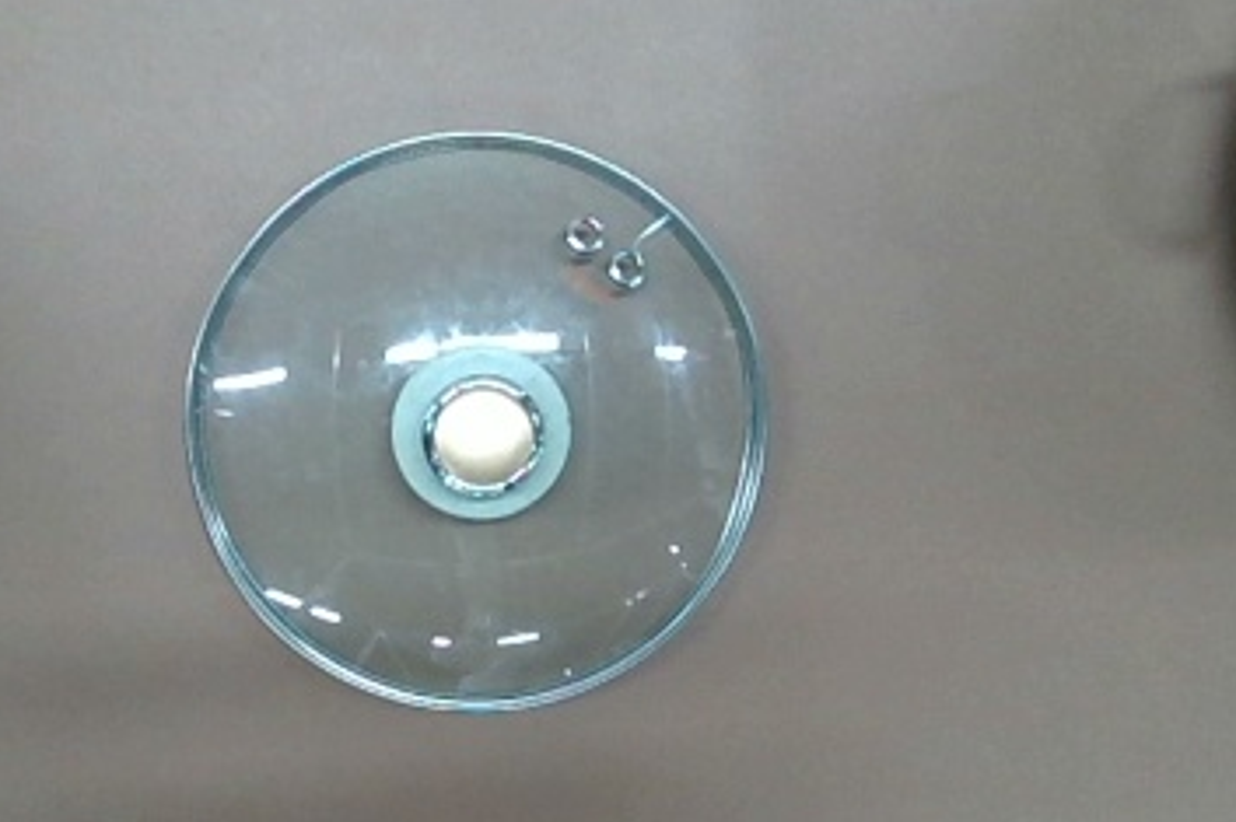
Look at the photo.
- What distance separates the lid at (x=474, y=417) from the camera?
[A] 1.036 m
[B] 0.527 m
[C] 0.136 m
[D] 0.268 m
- B
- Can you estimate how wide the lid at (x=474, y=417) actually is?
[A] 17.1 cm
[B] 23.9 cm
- B
